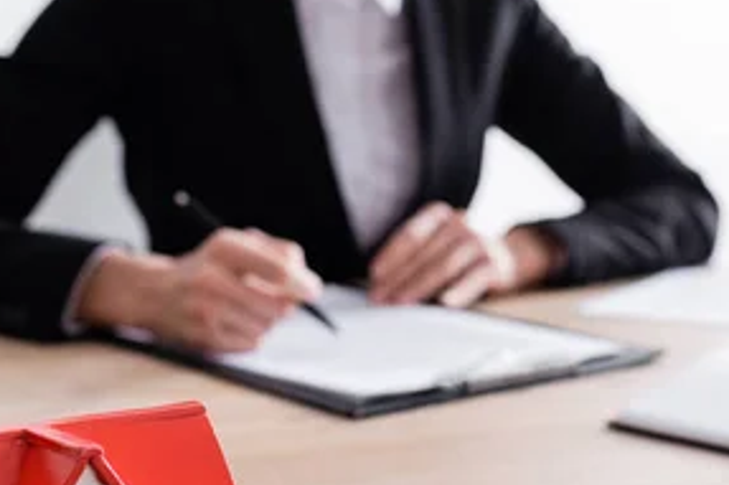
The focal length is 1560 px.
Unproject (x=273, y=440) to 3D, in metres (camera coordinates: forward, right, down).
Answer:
(0.88, -0.05, 0.11)

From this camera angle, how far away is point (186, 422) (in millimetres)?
575

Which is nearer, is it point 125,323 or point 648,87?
point 125,323

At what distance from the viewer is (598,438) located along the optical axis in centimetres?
90

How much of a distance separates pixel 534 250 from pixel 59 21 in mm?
532

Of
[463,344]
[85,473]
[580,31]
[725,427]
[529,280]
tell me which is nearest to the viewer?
[85,473]

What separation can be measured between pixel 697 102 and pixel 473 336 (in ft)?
8.96

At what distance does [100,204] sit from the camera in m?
2.96

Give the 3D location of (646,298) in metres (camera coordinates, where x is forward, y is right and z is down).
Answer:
(1.38, 0.25, 0.05)

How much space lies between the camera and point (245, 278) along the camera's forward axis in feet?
3.77

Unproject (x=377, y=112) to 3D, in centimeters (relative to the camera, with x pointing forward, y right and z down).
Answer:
(175, 1, -15)

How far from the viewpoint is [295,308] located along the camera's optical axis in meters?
1.26

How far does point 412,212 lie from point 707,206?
1.07 ft

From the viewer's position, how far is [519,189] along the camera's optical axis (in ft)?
12.1

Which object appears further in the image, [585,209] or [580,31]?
[580,31]

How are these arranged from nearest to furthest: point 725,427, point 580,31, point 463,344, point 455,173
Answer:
point 725,427 < point 463,344 < point 455,173 < point 580,31

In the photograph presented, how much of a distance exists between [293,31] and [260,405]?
723 millimetres

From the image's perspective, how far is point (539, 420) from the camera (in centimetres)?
94

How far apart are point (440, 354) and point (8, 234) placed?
398 millimetres

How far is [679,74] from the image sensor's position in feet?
12.3

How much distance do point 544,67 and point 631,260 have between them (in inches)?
15.1

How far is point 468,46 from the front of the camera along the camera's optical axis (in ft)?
5.73

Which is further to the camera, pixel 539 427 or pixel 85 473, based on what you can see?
pixel 539 427
